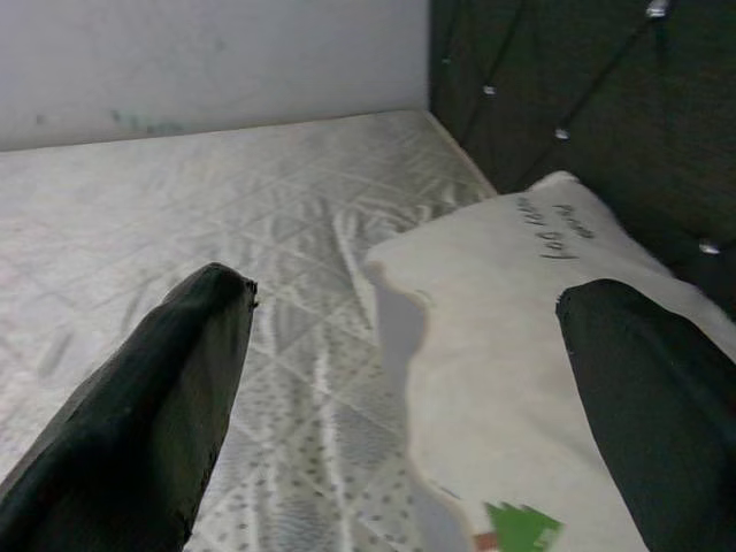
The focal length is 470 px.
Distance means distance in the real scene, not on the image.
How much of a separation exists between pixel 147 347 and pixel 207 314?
12mm

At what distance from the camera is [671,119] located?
47.7 centimetres

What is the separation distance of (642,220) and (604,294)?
52.5 cm

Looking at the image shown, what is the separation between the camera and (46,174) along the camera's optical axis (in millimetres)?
1094

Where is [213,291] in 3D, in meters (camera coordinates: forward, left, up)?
(0.084, 0.029, -0.004)

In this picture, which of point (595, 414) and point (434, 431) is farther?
point (434, 431)

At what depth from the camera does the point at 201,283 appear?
8.6 cm

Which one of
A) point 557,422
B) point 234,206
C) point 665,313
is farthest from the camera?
point 234,206

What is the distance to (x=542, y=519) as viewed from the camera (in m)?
0.30

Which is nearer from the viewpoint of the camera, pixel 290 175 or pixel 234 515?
pixel 234 515

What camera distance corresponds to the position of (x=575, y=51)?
61.0 centimetres

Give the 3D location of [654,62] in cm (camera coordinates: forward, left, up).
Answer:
(48.7, -29.5, 21.8)

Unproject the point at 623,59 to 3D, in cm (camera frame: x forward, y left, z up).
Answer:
(52.8, -28.5, 24.0)

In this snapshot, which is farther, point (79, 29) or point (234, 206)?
point (79, 29)

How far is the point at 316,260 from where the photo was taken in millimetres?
780

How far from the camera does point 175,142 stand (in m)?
1.21

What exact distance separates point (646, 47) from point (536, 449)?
1.425ft

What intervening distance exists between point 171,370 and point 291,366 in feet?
1.82

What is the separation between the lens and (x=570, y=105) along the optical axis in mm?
638

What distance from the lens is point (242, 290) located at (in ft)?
0.31

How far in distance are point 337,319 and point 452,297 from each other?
0.24m

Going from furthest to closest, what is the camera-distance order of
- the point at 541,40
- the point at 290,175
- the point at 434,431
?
the point at 290,175 → the point at 541,40 → the point at 434,431

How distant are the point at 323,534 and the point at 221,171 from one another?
83.0 centimetres
